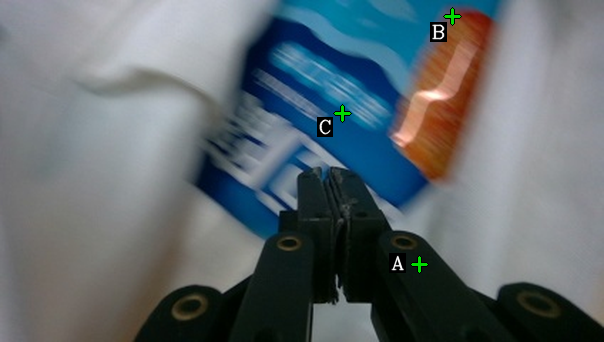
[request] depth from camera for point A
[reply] about 0.063 m
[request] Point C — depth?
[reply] about 0.139 m
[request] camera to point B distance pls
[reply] about 0.141 m
